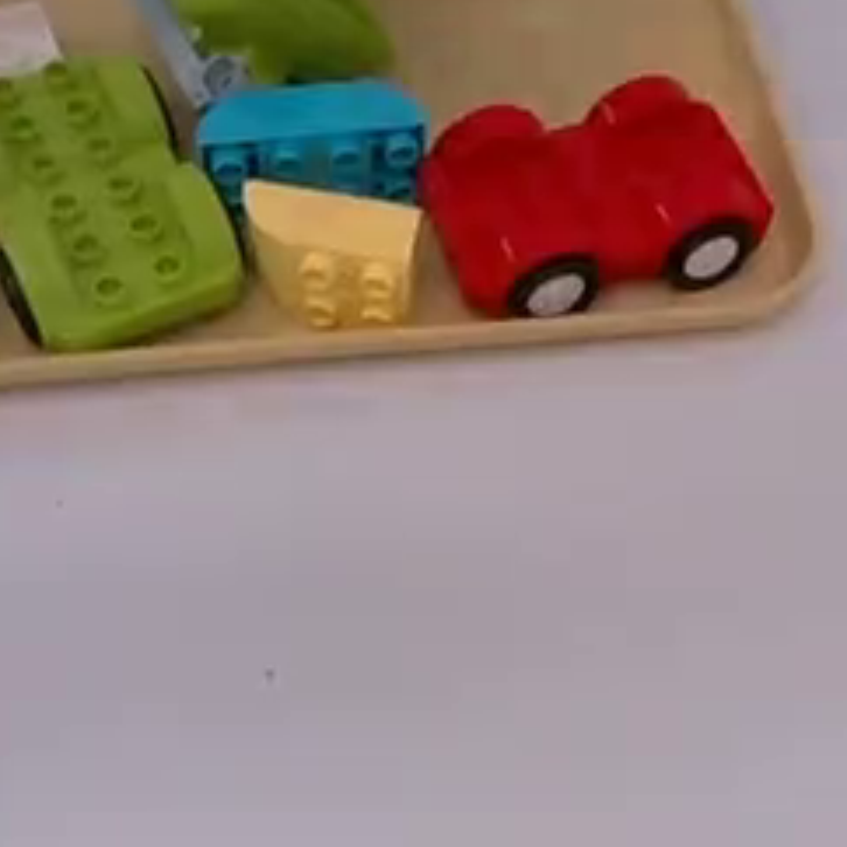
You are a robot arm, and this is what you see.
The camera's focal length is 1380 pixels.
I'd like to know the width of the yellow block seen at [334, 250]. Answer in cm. roughly 4.3 cm
